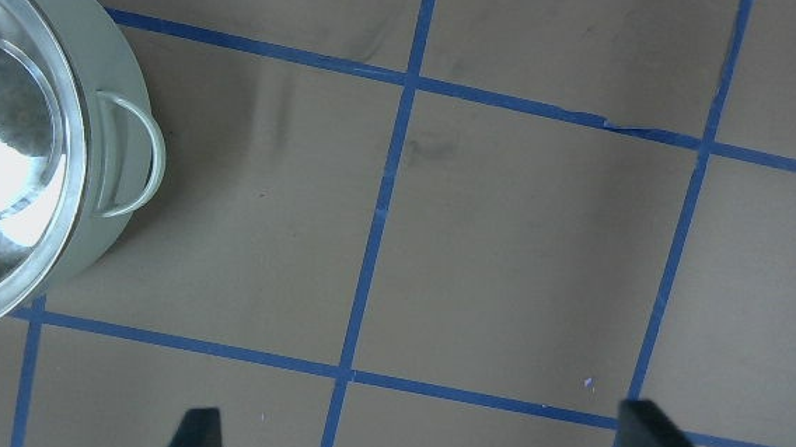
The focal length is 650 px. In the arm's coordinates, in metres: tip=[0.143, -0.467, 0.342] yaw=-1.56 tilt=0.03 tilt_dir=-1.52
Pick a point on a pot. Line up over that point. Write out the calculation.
Pot: pixel (104, 168)
Spot straight below the gripper: (368, 211)
Error right in the picture ~ -0.155 m
Error up in the picture ~ 0.046 m
Picture right, in the arm's axes = (cos(yaw), sin(yaw)) = (cos(-1.56), sin(-1.56)) = (0.011, -1.000)
Picture up, in the arm's axes = (-sin(yaw), cos(yaw)) = (1.000, 0.011)
Move = error right * picture right + error up * picture up = -0.155 * (0.011, -1.000) + 0.046 * (1.000, 0.011) = (0.044, 0.156) m
Target = tip + move = (0.143, -0.467) + (0.044, 0.156) = (0.187, -0.311) m
Length of the move = sqrt(0.044**2 + 0.156**2) = 0.162 m
Lined up before the move (within 0.02 m)? 0.162 >= 0.02, so no
